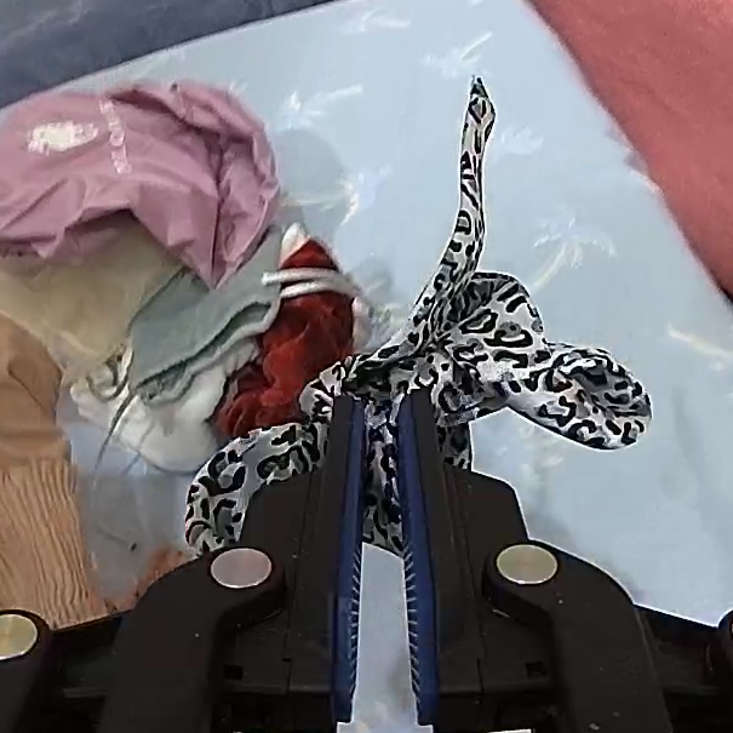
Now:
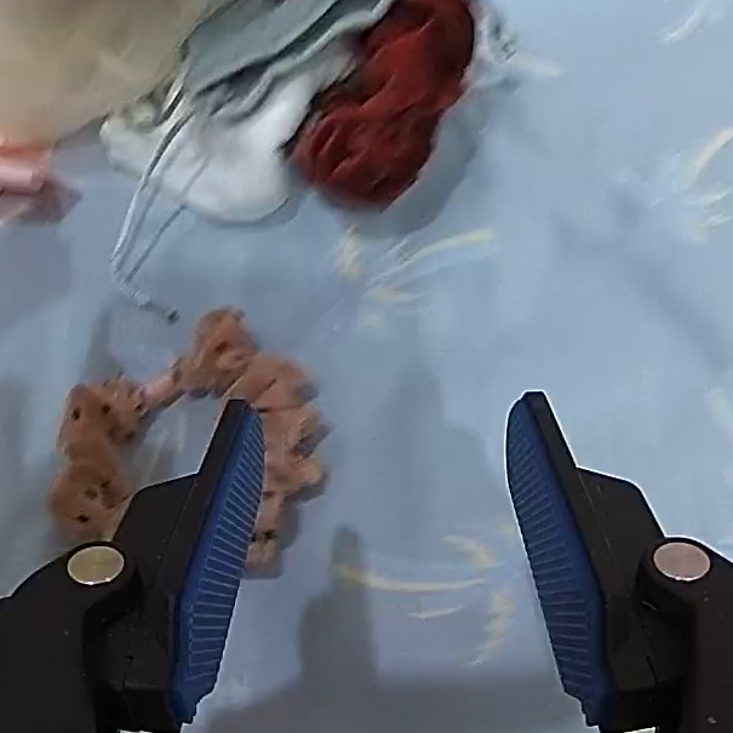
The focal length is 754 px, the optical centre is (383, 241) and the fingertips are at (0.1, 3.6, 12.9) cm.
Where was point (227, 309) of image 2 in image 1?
[172, 546]
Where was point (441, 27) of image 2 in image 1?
[318, 330]
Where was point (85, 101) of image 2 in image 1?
[55, 369]
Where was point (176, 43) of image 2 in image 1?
[122, 323]
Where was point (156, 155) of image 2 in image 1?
[114, 417]
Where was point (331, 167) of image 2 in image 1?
[244, 433]
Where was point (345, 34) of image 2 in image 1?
[246, 337]
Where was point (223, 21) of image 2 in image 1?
[158, 307]
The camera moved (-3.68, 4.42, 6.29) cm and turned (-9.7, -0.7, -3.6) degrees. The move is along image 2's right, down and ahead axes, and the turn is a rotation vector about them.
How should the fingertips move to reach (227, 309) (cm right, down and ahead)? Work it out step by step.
In image 1: (172, 546)
Lens distortion: too large to triangulate
Depth by eye: about 20.6 cm
Right of the camera = (x - centre x) * depth / focal length = (227 - 383) * 20.6 / 754 = -4.3 cm
Down from the camera = (y - centre y) * depth / focal length = (309 - 241) * 20.6 / 754 = 1.9 cm
Offset = (right, down, depth) - fingertips = (-4.3, 1.9, 20.6) - (0.1, 3.6, 12.9) = (-4.4, -1.7, 7.7) cm
Would the fingertips close on that exact spot? no
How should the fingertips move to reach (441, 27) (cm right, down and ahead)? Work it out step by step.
In image 1: (318, 330)
Lens distortion: small
Corrected for the turn = (318, 330) rotated by (9.7, 0.7, 3.6) degrees = (326, 198)
Shift in y = 198 - 27 = 171 px
Pixels from centre = 198 - 241 = -43 px
Depth = (focal length * move down - pixels from centre * move ahead) / shift = (754 * 4.42 - (-43) * 6.29) / 171 = (3332.68 - (-270.47)) / 171 = 3603.15 / 171 = 21.1 cm
Right of the camera: about 1.7 cm
Down from the camera: about -6.2 cm
Offset = (right, down, depth) - fingertips = (1.7, -6.2, 21.1) - (0.1, 3.6, 12.9) = (1.6, -9.8, 8.2) cm
Would the fingertips close on that exact spot? no
